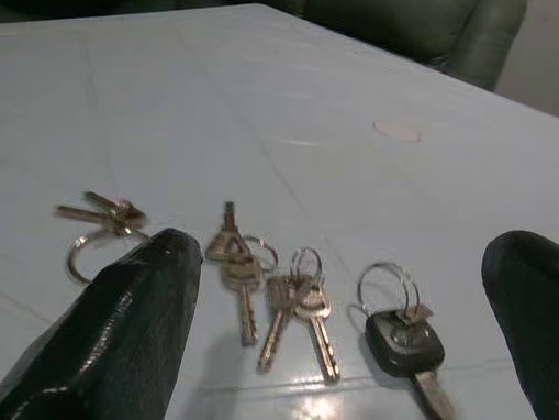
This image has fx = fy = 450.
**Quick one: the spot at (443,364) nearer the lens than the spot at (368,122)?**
Yep

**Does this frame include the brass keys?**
Yep

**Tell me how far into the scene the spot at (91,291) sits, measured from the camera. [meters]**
0.071

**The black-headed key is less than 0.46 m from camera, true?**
Yep

